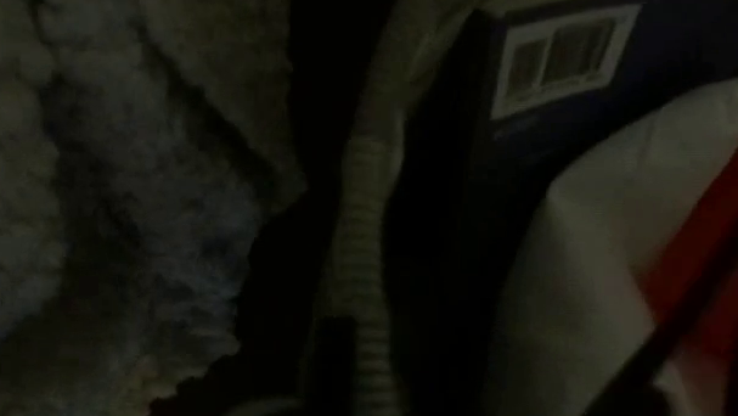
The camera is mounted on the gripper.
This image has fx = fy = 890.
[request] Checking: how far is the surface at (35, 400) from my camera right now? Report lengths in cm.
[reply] 25.9 centimeters.
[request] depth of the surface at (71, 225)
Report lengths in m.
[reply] Its depth is about 0.281 meters.
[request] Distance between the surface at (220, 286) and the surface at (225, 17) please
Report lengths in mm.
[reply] Roughly 165 millimeters.
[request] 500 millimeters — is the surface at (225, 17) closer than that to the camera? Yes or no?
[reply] yes
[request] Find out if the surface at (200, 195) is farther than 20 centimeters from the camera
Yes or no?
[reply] yes
